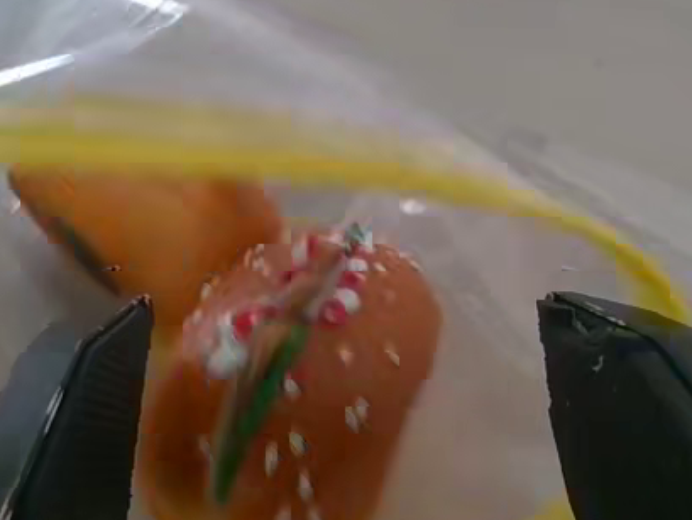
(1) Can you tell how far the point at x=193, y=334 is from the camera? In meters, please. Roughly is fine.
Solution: 0.13 m
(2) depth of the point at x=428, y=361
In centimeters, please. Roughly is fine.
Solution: 14 cm
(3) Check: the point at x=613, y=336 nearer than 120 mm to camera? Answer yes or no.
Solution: Yes
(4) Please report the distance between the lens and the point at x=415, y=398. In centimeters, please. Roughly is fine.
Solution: 14 cm
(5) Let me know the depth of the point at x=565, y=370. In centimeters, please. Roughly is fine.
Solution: 9 cm
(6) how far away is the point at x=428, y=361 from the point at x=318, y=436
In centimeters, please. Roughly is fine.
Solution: 3 cm
